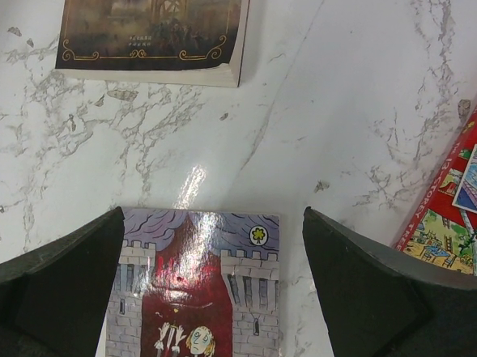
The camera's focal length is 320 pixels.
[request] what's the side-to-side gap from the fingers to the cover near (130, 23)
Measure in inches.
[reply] left 2.4
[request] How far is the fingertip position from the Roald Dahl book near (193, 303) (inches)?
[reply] 4.0
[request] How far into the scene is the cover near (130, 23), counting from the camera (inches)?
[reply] 9.1
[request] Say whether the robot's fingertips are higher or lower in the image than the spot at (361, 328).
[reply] higher
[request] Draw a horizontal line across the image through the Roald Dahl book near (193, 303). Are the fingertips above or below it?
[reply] above
